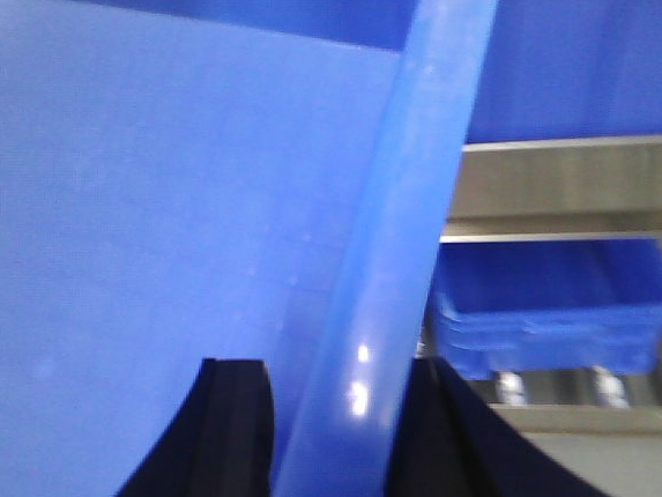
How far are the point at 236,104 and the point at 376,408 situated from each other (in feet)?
0.760

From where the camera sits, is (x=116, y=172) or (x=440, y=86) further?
(x=116, y=172)

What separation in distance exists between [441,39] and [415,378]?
3.33 inches

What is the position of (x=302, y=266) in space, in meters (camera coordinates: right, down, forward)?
(-0.013, 0.008, 0.249)

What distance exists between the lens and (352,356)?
10.0cm

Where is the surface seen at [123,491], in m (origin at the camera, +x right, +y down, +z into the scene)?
(-0.027, 0.031, 0.074)

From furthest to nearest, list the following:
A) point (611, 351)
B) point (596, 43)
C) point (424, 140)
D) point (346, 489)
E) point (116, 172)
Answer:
point (611, 351)
point (596, 43)
point (116, 172)
point (424, 140)
point (346, 489)

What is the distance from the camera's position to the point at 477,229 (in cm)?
48.2

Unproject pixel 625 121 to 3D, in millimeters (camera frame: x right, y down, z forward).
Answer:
(202, -87, 397)

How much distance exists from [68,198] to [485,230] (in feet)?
1.072

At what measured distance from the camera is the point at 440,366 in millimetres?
105

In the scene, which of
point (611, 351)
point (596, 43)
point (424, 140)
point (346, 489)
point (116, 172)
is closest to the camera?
point (346, 489)

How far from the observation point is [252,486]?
77 millimetres

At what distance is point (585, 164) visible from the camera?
41.7cm

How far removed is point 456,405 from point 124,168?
9.53 inches

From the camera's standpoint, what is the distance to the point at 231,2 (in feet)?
1.111

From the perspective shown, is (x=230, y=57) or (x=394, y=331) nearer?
(x=394, y=331)

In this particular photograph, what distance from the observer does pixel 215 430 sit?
0.086 m

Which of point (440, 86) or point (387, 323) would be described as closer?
point (387, 323)

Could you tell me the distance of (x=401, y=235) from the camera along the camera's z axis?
11.6 centimetres

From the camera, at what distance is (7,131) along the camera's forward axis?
0.304 m

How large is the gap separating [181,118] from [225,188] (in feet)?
0.163
